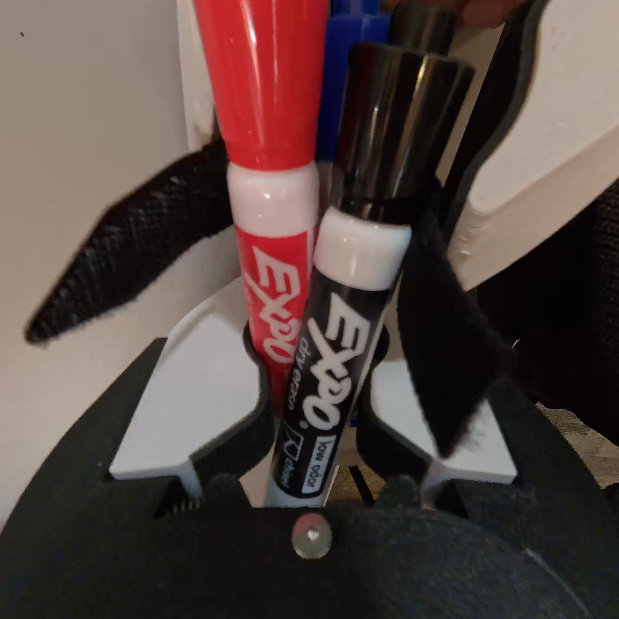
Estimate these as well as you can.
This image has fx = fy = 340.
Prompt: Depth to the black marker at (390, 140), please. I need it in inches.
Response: 1.9 in

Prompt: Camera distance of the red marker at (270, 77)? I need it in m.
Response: 0.047 m

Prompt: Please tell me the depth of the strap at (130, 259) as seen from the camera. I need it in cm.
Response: 6.0 cm

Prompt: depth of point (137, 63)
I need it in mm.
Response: 120 mm

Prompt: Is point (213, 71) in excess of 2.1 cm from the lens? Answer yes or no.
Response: Yes

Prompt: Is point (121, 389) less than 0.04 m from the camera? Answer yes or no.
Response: No

